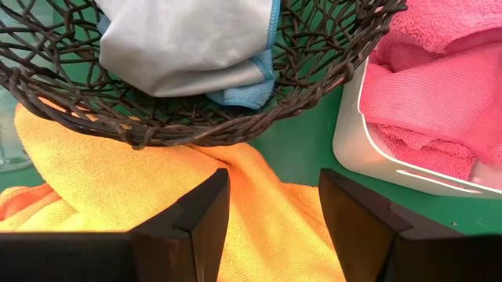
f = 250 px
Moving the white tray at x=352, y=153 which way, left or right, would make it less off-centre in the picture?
left

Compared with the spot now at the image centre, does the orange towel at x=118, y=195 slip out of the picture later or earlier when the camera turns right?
earlier

